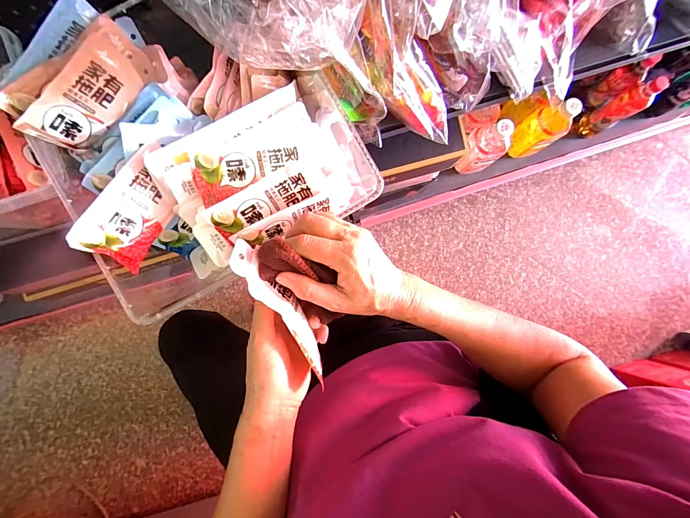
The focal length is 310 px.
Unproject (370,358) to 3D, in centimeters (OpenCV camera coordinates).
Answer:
(3.0, 11.6, 35.5)

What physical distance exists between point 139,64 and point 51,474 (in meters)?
1.251

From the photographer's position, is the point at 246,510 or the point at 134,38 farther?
the point at 134,38

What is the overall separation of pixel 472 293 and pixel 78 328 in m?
1.243

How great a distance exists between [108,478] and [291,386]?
1.108 metres

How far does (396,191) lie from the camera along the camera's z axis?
0.778 metres

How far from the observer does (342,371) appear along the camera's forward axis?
1.147 feet

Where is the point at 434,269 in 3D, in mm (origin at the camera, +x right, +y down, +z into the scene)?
(293, 36, 1003)

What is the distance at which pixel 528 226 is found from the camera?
3.314 ft

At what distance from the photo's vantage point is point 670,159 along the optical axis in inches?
40.91

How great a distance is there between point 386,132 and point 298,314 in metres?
0.326

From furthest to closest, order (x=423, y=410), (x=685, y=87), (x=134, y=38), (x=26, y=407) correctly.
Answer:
(x=26, y=407) > (x=685, y=87) > (x=134, y=38) > (x=423, y=410)

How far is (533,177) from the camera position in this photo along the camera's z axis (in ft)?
3.360

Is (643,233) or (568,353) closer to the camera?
(568,353)

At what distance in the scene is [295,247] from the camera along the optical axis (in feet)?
0.849

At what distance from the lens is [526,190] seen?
102.4 cm

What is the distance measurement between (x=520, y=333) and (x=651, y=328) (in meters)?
1.029

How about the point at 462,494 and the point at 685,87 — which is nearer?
the point at 462,494

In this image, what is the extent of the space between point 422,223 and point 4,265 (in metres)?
1.066

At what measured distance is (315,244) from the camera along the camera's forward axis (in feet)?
0.848

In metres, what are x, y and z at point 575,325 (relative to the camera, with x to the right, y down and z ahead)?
(0.743, 0.213, 0.989)

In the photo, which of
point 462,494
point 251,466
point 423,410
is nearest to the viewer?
point 462,494

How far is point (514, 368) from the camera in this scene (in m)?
0.323
